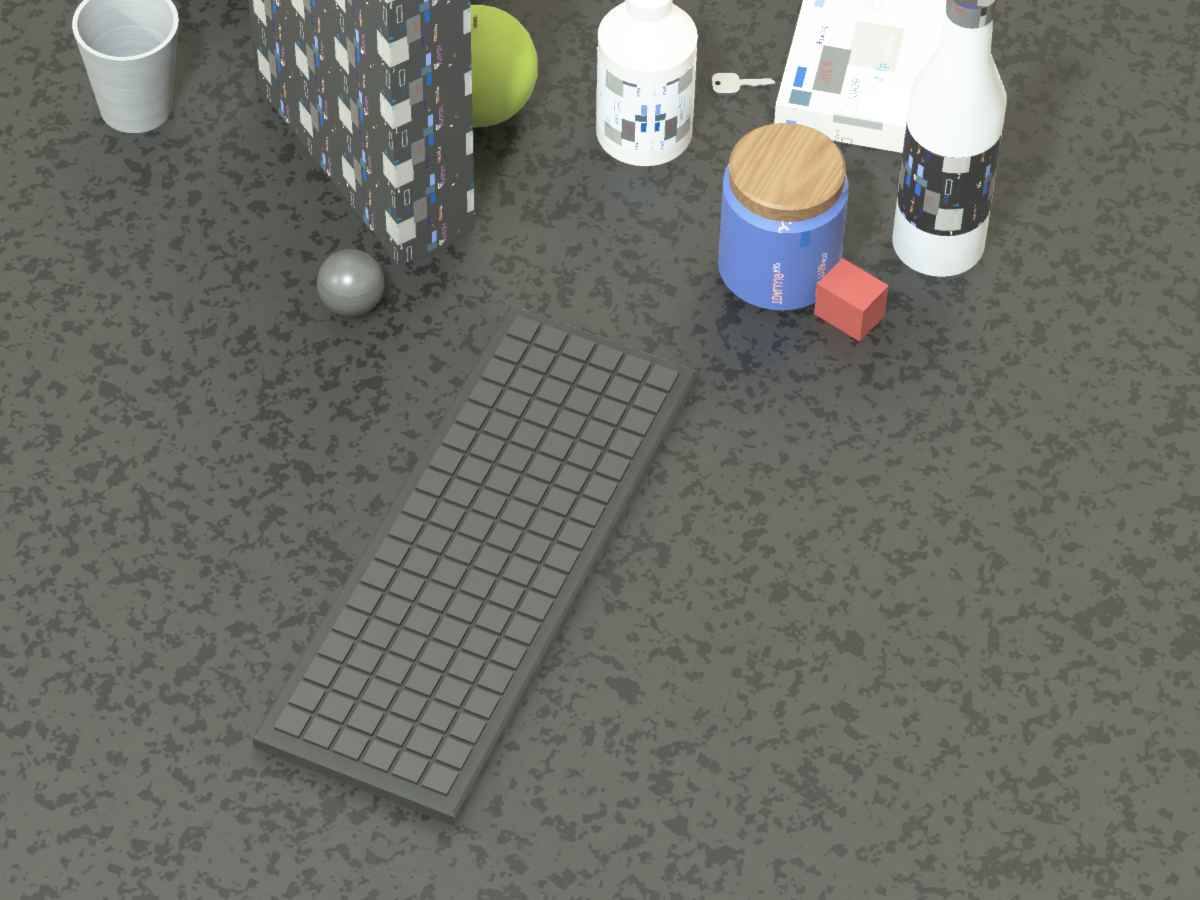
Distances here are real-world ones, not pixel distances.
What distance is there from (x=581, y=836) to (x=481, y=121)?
53.3cm

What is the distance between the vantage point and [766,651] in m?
2.186

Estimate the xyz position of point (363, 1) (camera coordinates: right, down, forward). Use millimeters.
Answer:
(-142, -269, 2203)

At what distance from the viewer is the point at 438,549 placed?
2.206m

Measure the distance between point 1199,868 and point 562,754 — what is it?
1.222ft

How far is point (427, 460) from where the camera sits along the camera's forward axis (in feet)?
7.382

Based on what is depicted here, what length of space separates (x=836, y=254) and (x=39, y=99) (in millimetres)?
549

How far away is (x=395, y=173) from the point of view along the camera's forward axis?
2.290m

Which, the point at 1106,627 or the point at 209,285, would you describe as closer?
the point at 1106,627

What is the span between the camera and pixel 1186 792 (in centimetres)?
213.0

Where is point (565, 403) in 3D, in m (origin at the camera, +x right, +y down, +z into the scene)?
(-0.021, -0.029, 2.279)

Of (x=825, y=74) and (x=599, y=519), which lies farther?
(x=825, y=74)

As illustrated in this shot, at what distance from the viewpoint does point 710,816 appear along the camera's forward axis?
211.6 cm

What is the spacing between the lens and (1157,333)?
2.337 metres

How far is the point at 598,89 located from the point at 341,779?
527mm

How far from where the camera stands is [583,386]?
228.3 cm

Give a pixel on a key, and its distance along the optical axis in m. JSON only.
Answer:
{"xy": [735, 83], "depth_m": 2.459}

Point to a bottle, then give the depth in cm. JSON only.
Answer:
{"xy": [646, 81], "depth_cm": 235.2}
